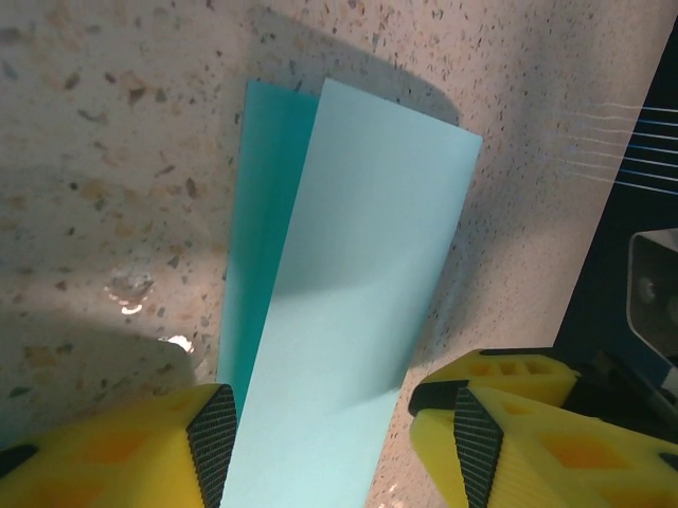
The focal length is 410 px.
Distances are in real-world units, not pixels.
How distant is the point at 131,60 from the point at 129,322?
0.046 m

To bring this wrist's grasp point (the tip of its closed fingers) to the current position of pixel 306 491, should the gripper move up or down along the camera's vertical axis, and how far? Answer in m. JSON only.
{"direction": "down", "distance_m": 0.054}

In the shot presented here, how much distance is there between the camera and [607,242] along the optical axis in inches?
24.36

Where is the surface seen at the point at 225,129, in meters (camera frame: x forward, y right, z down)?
(0.080, -0.022, -0.024)

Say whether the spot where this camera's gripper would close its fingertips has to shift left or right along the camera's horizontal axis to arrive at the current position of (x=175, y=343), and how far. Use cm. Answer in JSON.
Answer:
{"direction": "left", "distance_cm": 3.6}

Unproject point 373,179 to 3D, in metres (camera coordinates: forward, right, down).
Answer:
(0.111, 0.009, -0.020)

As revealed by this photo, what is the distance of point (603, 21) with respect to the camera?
262mm

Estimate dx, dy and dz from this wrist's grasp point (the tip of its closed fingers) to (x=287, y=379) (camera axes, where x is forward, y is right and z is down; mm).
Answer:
(23, -16, 1)

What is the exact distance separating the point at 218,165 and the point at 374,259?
0.059m

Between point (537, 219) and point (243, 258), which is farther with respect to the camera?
point (537, 219)

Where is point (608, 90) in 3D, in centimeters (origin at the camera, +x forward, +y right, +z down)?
(34.5, 22.8, -13.8)

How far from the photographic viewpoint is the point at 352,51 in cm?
9.9

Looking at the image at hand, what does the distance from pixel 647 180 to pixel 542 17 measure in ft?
1.770

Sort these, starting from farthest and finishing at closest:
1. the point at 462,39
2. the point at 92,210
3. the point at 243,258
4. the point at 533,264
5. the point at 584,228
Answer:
the point at 584,228 → the point at 533,264 → the point at 462,39 → the point at 243,258 → the point at 92,210

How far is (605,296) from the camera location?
2.047ft

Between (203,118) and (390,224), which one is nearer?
(203,118)

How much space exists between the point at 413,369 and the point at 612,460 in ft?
0.462

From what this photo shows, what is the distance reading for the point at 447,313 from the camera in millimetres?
211

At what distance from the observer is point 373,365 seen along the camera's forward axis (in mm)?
155

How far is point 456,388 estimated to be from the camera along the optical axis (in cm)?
16.5

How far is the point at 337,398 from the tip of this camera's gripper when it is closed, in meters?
0.053

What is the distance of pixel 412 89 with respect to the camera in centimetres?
12.4

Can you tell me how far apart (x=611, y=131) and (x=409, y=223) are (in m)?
0.403

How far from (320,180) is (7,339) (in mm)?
65

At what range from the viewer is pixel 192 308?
8.7 centimetres

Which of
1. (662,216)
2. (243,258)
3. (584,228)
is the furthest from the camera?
(662,216)
